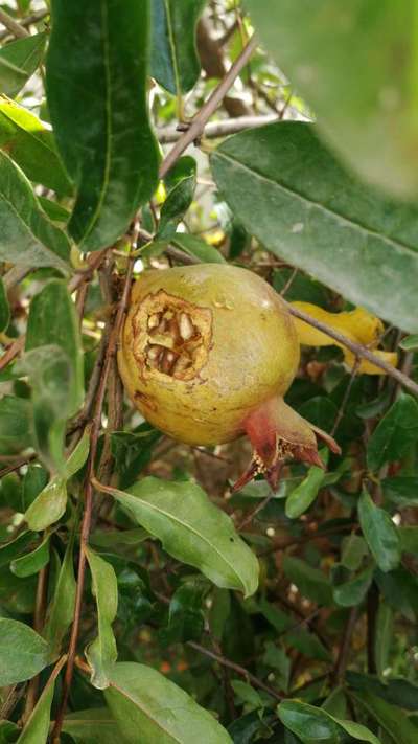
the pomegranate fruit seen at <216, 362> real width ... 63 mm
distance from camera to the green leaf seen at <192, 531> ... 416 mm
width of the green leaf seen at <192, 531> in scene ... 24 mm
